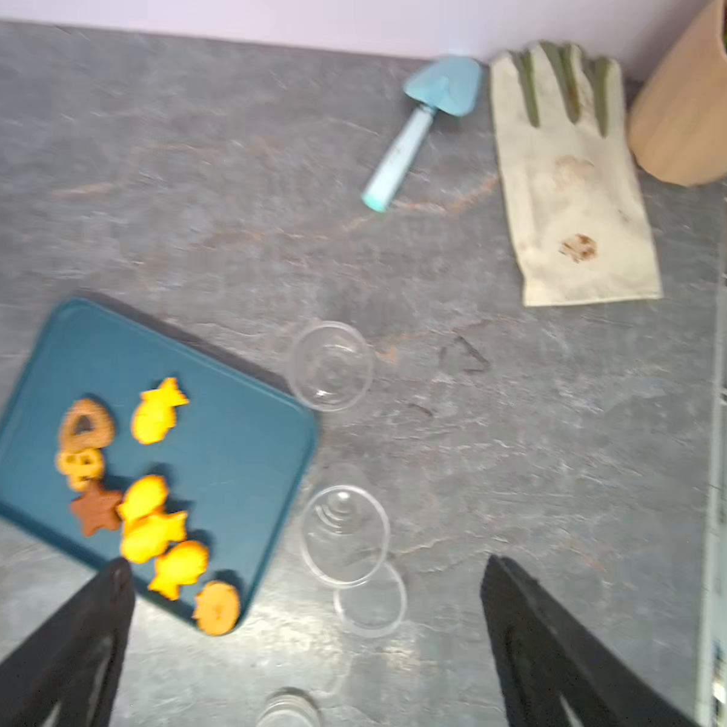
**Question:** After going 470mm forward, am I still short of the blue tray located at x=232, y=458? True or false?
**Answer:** False

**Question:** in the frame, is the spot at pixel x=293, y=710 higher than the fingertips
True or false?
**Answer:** False.

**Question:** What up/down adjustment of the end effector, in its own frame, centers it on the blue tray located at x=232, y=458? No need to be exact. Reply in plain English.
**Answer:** You'd move 184mm down.

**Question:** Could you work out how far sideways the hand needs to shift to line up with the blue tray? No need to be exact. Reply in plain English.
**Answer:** My estimate is 77mm left.

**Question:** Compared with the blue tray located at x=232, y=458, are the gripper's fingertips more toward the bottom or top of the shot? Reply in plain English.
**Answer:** The gripper's fingertips are nearer the bottom of the shot than the blue tray located at x=232, y=458.

